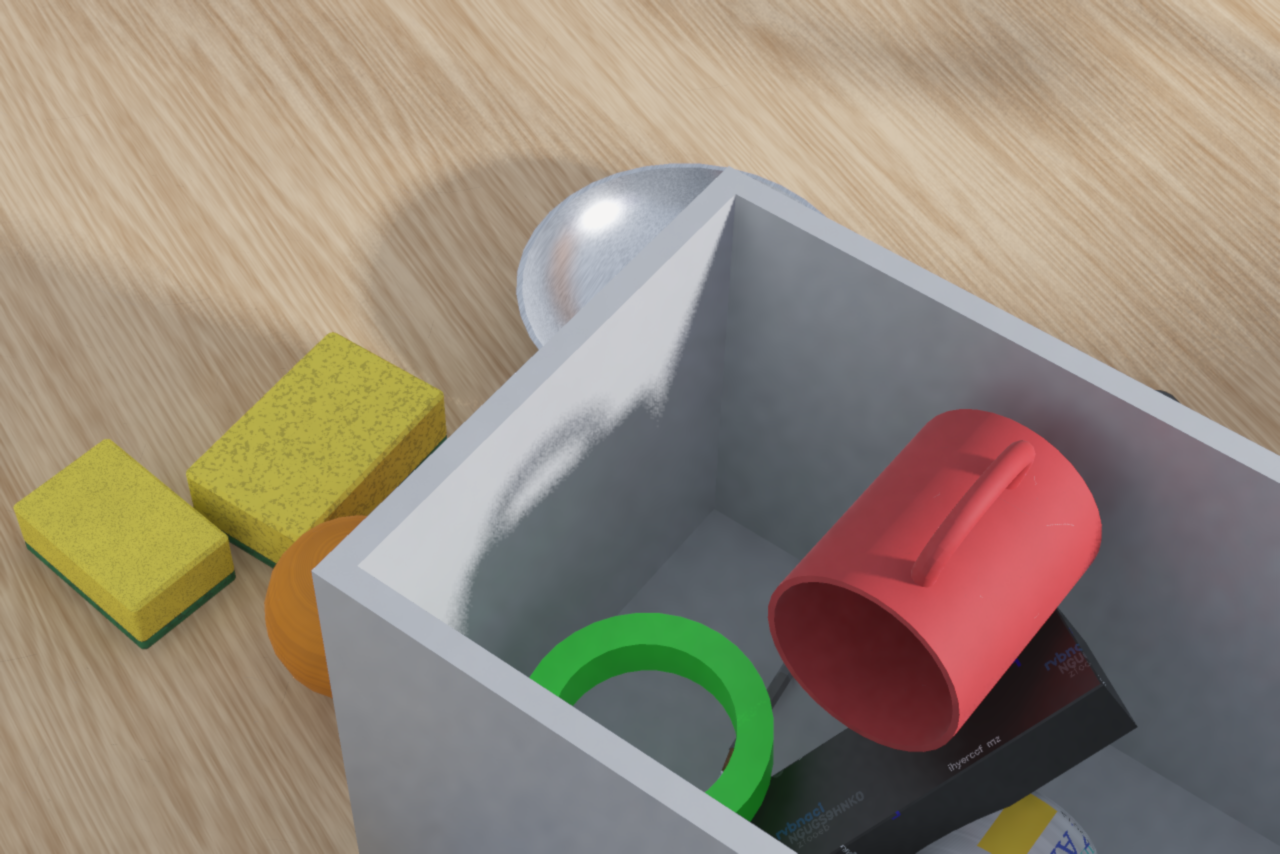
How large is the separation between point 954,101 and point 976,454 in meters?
0.474

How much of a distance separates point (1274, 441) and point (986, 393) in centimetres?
28.6

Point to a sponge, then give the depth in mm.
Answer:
(126,543), 1047 mm

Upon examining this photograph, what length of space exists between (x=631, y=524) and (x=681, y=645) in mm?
98

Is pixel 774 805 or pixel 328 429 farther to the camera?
pixel 328 429

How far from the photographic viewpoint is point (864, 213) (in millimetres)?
1236

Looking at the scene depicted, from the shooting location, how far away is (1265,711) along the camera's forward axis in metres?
0.938

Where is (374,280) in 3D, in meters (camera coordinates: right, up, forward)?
(-0.141, 0.078, 1.199)

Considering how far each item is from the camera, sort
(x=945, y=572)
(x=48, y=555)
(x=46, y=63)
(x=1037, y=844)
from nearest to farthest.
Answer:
(x=945, y=572) < (x=1037, y=844) < (x=48, y=555) < (x=46, y=63)

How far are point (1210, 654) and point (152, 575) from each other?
47.1cm

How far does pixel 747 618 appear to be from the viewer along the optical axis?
3.491ft

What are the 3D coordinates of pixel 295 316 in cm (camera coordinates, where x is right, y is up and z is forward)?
(-18.0, 5.8, 118.2)

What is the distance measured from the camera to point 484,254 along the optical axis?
47.73 inches

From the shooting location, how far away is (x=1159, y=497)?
892 mm

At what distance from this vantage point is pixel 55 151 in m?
1.256

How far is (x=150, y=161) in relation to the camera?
125.3 cm

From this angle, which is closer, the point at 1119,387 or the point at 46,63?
the point at 1119,387

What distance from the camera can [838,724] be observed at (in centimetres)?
102.8
